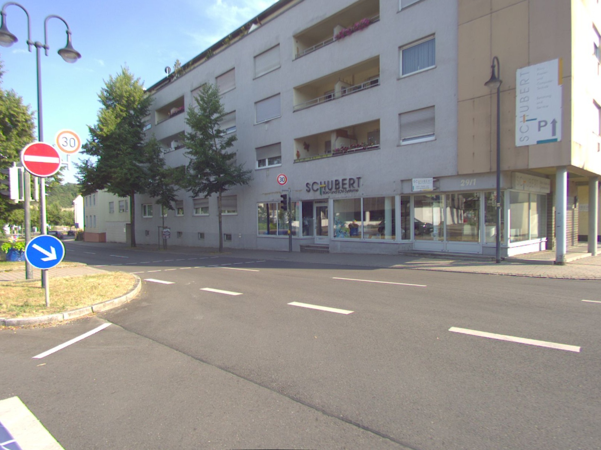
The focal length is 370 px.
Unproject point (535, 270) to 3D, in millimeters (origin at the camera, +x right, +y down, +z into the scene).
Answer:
(7075, 1350, 11859)

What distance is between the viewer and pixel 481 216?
1462cm

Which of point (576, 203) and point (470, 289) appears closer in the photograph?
point (470, 289)

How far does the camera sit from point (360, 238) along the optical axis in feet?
58.6

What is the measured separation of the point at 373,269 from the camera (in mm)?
13592

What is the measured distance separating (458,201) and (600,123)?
20.9ft

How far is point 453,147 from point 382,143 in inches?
123

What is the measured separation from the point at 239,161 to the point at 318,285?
16.2 metres

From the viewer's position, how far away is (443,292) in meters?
8.53

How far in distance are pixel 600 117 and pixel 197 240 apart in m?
24.2

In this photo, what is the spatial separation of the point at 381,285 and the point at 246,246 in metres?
15.5

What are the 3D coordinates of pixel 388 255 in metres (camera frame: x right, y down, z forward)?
(3.81, 1.30, 16.74)

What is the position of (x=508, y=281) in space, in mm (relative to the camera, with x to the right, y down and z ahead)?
(5440, 1441, 10254)

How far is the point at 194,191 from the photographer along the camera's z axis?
2397cm

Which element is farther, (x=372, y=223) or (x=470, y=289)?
(x=372, y=223)

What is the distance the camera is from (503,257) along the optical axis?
1339cm

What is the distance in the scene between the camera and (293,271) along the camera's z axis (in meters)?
13.4

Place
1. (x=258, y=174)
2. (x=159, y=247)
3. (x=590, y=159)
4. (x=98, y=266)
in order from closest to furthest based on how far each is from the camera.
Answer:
1. (x=590, y=159)
2. (x=98, y=266)
3. (x=258, y=174)
4. (x=159, y=247)

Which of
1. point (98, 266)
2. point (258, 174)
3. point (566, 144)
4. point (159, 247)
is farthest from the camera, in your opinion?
point (159, 247)

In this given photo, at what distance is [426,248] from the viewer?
16.2m

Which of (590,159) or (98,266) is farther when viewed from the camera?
(98,266)

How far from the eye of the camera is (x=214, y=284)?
1015 centimetres

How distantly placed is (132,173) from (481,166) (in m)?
25.0
